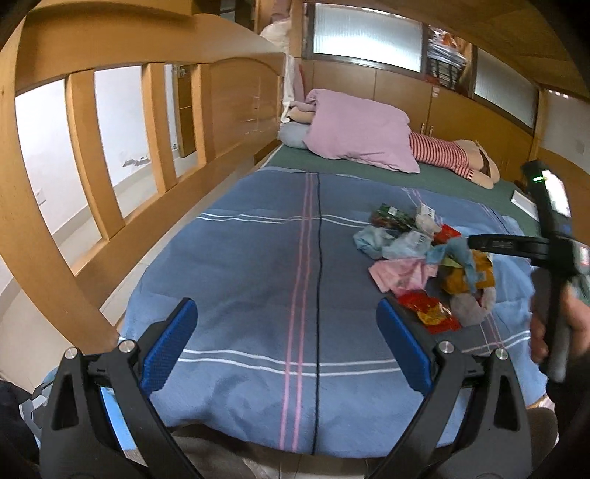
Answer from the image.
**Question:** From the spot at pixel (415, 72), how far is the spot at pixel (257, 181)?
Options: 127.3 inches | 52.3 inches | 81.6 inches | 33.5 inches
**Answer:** 52.3 inches

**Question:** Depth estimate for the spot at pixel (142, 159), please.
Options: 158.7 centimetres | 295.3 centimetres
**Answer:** 158.7 centimetres

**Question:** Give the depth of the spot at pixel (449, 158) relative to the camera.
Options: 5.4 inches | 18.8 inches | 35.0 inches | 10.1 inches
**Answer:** 35.0 inches

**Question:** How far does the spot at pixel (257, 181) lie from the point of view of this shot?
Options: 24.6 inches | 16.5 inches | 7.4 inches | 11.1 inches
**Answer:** 24.6 inches

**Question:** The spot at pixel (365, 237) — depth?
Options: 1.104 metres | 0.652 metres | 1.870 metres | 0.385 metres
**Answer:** 0.385 metres

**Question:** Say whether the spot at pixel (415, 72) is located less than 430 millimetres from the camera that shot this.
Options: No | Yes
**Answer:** No

